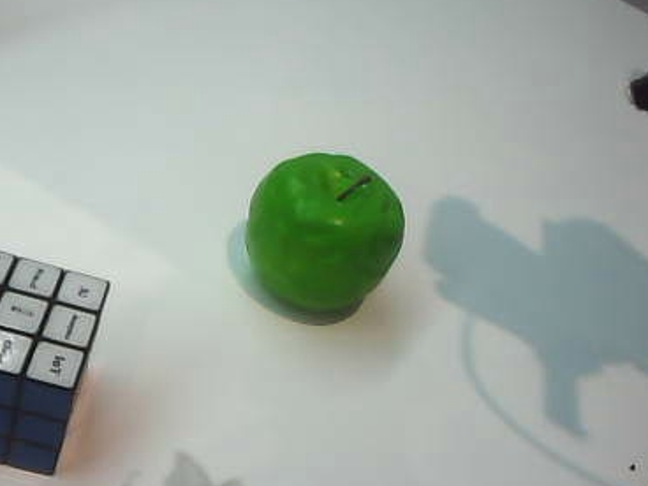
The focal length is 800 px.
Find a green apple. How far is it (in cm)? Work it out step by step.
Position in the image: (324, 228)
Opposite edges: (265, 287), (377, 174)
Apparent span = √((377 − 265)² + (287 − 174)²) = 159 px
True span ≈ 8.1 cm
Distance = focal length × true span / apparent span = 800 × 8.1 / 159 = 40.8 cm
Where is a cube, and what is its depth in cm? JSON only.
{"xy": [4, 342], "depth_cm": 28.3}
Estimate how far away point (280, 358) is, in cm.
39.5
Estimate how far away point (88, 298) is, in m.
0.309
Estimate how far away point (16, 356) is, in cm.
28.0
